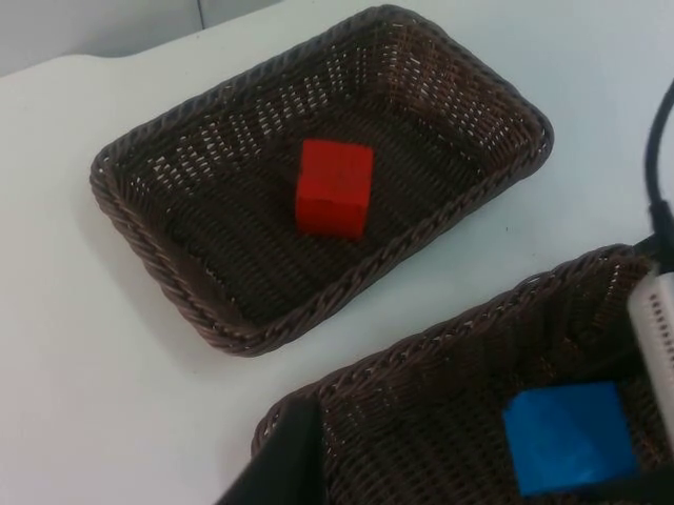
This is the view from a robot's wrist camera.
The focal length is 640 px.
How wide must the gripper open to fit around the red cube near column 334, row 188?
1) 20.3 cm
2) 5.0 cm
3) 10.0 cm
2)
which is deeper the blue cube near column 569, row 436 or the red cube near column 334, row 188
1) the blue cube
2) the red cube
2)
